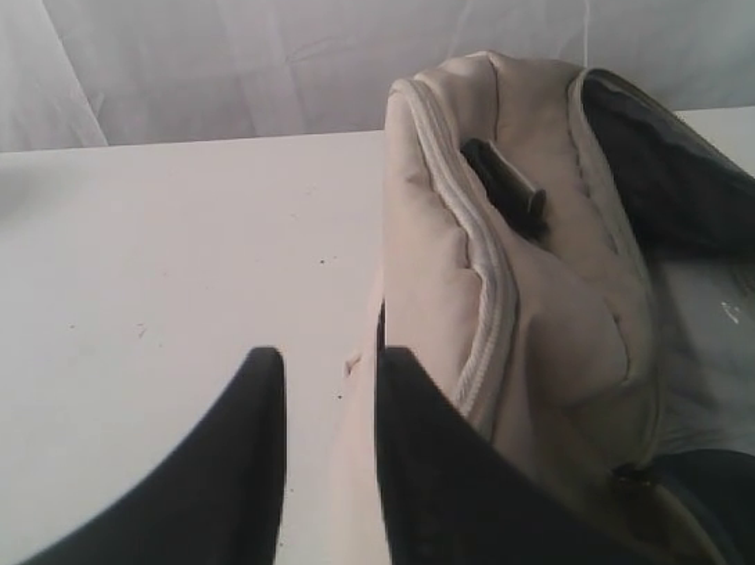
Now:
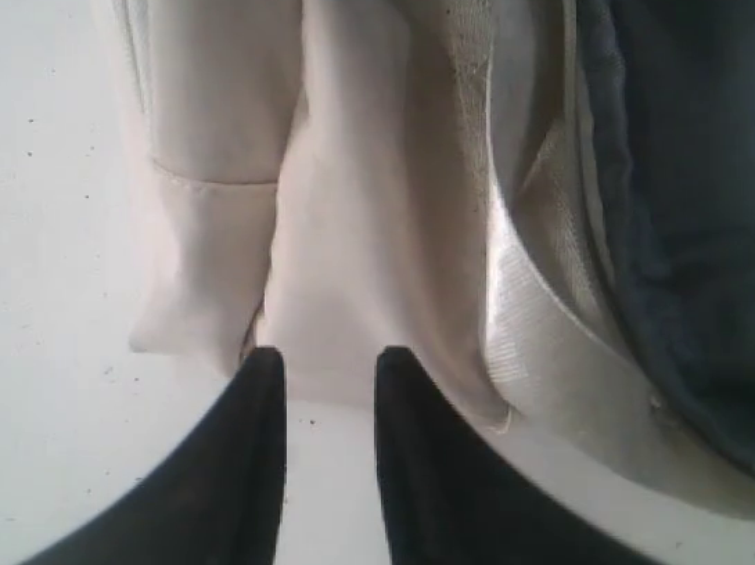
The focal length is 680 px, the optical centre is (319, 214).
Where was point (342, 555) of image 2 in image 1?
out of view
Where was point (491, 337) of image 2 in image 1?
out of view
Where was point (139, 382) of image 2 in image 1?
out of view
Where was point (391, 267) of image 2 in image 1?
out of view
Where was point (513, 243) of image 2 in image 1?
out of view
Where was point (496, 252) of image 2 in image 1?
out of view
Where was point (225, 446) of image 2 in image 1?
on the gripper
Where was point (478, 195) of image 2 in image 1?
out of view
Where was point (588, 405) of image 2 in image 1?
out of view
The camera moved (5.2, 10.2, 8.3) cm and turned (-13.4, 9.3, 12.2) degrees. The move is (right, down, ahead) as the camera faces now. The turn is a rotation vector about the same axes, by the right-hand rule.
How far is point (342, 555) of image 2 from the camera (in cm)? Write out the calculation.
In image 1: out of view, so can't triangulate
Depth ~ 18.3 cm
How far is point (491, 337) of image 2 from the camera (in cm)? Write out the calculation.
In image 1: out of view, so can't triangulate
Depth ~ 14.9 cm
